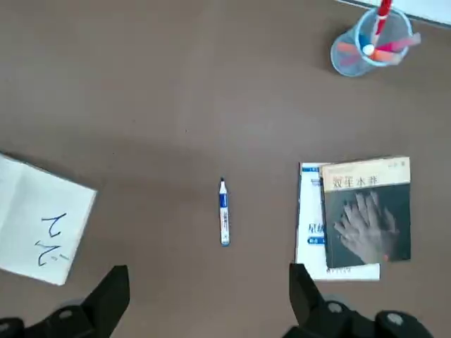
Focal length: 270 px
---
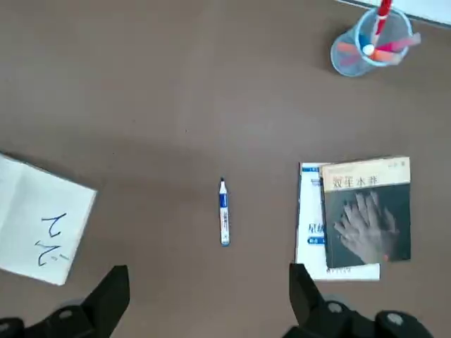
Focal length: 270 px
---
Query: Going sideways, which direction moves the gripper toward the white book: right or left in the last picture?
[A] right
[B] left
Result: A
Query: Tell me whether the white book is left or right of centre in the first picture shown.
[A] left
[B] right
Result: B
